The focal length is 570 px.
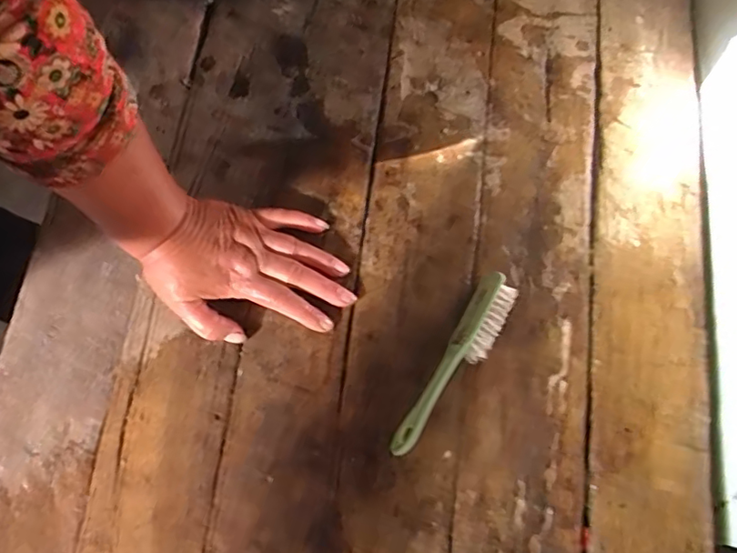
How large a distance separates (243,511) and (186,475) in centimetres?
5.1

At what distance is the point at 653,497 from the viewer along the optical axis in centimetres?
42.7

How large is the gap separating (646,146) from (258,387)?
0.391 m

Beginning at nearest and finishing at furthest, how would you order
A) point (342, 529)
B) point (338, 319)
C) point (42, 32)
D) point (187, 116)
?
1. point (42, 32)
2. point (342, 529)
3. point (338, 319)
4. point (187, 116)

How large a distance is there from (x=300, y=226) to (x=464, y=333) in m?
0.162

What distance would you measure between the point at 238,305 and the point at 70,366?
14.3 cm

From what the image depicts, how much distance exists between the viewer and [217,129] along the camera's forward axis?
0.525 meters

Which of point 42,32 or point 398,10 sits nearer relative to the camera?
point 42,32

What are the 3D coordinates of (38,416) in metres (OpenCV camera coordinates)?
(-0.258, 0.109, 0.449)

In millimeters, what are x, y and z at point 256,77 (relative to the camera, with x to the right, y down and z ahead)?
(-107, -190, 549)

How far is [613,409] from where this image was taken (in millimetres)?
447

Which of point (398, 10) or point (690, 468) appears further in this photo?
point (398, 10)

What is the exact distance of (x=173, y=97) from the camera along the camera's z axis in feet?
1.762

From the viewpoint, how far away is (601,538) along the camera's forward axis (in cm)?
42.4

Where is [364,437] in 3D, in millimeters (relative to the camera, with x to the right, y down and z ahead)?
(-3, 124, 442)

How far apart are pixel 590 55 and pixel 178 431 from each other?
493mm

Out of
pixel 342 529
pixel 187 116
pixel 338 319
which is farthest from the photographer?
pixel 187 116

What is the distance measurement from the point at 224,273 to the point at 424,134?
0.217m

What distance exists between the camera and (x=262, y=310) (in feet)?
1.533

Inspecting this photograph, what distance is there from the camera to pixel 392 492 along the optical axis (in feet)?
1.413

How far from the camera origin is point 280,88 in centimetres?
54.5

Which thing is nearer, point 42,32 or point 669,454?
point 42,32

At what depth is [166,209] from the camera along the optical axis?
16.97 inches
